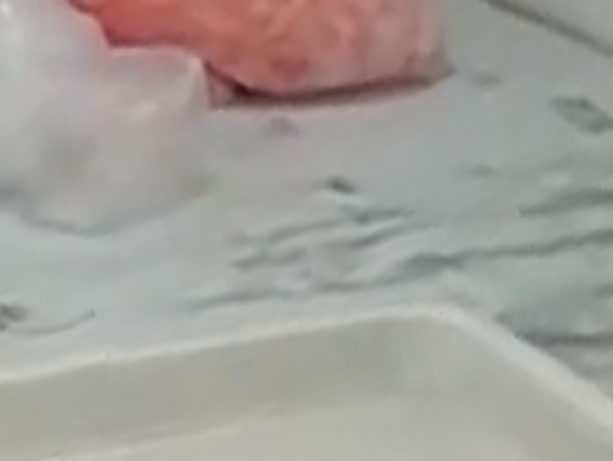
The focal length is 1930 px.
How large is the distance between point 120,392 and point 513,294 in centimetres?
39.0

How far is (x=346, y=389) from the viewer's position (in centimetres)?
101.1

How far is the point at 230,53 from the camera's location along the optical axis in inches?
63.48

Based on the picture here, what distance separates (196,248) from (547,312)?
241mm

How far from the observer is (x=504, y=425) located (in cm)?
99.7

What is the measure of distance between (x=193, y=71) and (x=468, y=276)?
0.857 feet

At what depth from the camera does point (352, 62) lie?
1659mm

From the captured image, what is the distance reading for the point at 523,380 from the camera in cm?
100.0

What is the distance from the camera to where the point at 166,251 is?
129.4 cm

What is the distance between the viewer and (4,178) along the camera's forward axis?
128.8cm

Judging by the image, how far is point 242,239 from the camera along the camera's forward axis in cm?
129.3

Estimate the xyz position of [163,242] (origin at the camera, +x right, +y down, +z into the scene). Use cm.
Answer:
(-9.3, 0.8, 128.9)

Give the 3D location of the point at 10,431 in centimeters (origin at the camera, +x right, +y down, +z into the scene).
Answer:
(-13.9, 9.6, 94.8)

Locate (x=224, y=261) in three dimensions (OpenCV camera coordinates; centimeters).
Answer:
(-5.3, 2.0, 128.4)

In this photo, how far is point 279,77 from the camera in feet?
5.417

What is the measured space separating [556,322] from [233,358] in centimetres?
31.0

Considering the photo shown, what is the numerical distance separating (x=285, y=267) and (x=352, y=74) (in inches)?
16.68

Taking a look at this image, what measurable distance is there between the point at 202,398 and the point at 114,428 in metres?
0.046
